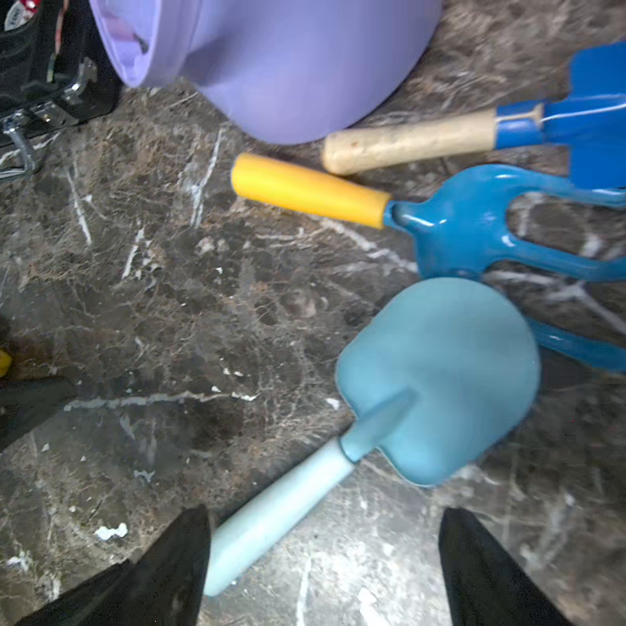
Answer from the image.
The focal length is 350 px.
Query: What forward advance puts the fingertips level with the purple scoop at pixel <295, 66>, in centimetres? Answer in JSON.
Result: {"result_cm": 13}
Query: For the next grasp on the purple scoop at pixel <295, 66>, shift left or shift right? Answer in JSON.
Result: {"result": "left"}
